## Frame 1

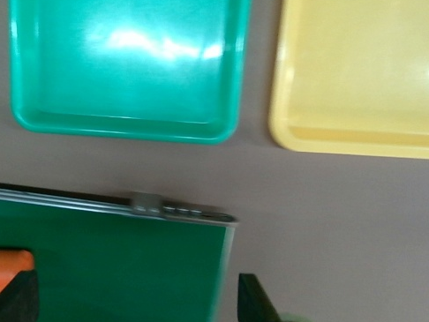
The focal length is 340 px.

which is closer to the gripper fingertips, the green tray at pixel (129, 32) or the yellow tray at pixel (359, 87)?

green tray

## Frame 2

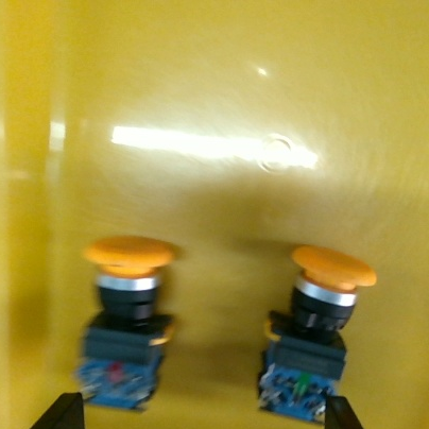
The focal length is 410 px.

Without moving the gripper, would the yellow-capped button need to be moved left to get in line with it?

Yes

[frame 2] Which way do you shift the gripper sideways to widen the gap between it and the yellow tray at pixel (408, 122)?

left

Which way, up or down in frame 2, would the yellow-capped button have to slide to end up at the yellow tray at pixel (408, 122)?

up

